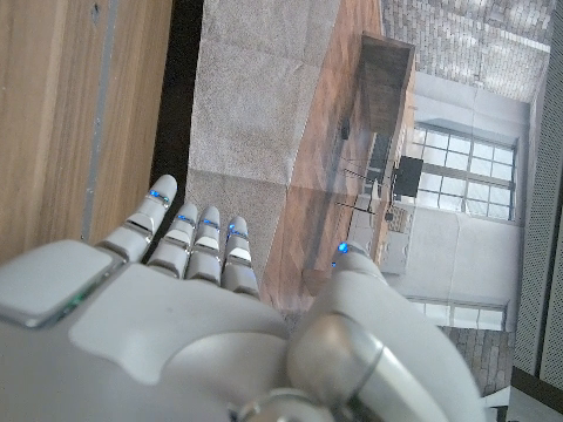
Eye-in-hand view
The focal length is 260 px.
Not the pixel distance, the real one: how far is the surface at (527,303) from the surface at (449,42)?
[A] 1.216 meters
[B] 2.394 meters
A
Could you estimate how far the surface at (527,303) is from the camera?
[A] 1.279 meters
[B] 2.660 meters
A
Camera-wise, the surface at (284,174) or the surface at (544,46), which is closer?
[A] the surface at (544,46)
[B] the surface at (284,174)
B
